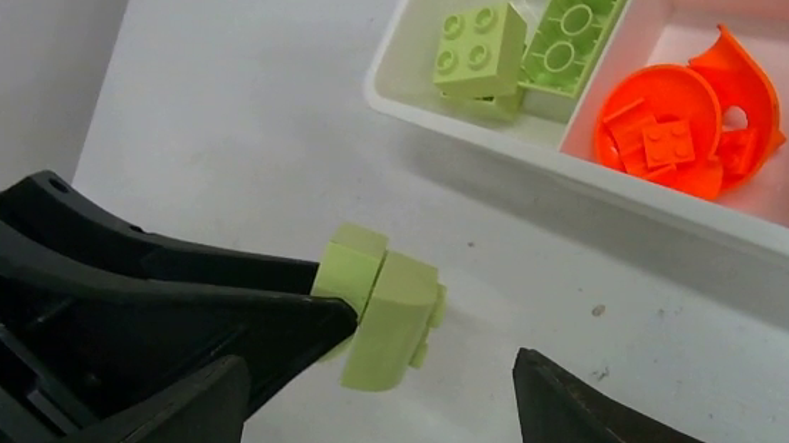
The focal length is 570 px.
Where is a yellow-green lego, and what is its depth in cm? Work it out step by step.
Location: (477, 59)
Edge pixels: (438, 42), (519, 57)
Size in the image = sqrt((519 - 438)**2 + (57 - 42)**2) = 82 px
True size ~ 3.6 cm
Depth = focal length * true size / size in the image = 570 * 3.6 / 82 = 25.0 cm
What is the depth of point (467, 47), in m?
0.23
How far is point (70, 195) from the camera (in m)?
0.20
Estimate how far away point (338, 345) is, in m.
0.19
